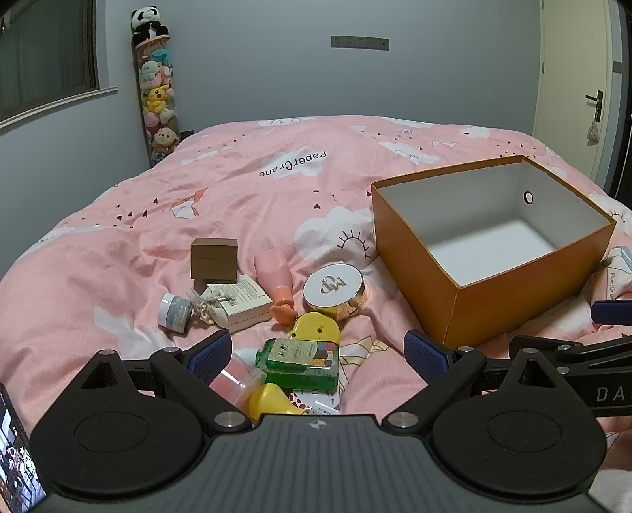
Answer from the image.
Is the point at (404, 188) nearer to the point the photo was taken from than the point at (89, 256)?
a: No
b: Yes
a: No
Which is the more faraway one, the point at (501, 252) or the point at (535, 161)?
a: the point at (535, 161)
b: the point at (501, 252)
a: the point at (535, 161)
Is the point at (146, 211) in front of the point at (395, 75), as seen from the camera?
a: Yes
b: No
a: Yes
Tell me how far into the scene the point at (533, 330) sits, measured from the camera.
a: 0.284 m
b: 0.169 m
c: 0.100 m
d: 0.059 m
a: 0.284 m
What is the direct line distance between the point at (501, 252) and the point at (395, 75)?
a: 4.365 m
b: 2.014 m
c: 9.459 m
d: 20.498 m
b: 2.014 m
